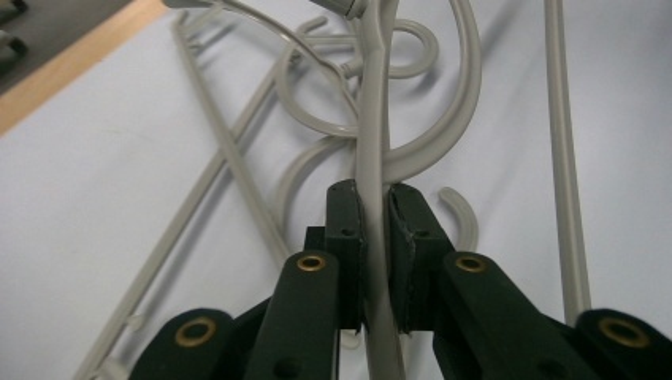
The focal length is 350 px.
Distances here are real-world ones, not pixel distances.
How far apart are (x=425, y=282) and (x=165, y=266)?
0.694 ft

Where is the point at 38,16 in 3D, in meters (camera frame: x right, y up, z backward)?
(-1.323, 0.772, -1.521)

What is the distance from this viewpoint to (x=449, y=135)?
11.8 cm

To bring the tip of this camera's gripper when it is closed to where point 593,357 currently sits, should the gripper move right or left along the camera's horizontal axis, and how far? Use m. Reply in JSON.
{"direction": "right", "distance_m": 0.028}

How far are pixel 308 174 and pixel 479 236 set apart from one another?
0.406 ft

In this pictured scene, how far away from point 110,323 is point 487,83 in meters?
0.311

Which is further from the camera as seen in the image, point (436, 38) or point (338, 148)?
point (436, 38)

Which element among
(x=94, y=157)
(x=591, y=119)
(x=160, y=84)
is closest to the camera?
(x=591, y=119)

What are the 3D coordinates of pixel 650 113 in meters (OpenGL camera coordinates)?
(0.223, 0.055, -0.242)

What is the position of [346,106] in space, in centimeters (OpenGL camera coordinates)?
(0.8, 6.8, -28.0)

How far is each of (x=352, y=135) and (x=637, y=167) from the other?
0.190m

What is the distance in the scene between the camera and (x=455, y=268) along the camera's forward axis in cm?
6.2

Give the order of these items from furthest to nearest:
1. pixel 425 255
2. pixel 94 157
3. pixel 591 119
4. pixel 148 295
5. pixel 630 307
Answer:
pixel 94 157
pixel 591 119
pixel 148 295
pixel 630 307
pixel 425 255

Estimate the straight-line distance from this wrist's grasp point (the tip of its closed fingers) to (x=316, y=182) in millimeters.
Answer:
138

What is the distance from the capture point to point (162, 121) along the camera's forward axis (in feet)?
0.979

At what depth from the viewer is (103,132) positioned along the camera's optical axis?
30.0 centimetres

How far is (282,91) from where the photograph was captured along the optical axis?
27.5 cm

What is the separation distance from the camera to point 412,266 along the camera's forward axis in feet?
0.226

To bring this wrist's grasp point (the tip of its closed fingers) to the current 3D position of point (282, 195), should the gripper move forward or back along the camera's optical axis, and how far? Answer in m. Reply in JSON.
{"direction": "forward", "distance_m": 0.130}

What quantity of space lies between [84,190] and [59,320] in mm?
100

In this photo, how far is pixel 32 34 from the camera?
146.2cm

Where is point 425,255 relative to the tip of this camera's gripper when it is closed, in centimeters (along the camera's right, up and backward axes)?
(0.8, -0.6, 4.6)

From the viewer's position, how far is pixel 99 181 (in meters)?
0.274

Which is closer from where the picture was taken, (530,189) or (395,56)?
(530,189)

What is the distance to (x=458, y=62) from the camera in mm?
290

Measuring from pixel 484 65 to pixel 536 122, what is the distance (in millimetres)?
68

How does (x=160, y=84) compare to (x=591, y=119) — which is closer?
(x=591, y=119)
